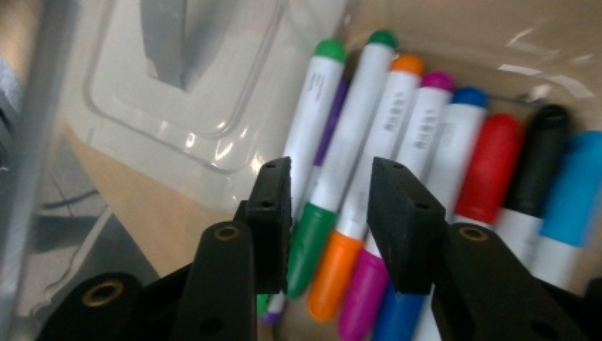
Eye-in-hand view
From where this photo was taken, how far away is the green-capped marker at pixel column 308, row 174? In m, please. 0.146 m
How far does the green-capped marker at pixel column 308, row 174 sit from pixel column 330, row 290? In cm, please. 5.8 cm
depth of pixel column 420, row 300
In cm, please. 14.2 cm
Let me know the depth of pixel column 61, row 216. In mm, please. 223 mm
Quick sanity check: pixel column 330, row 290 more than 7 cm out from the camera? Yes
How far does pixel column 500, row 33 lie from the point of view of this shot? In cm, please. 14.7 cm
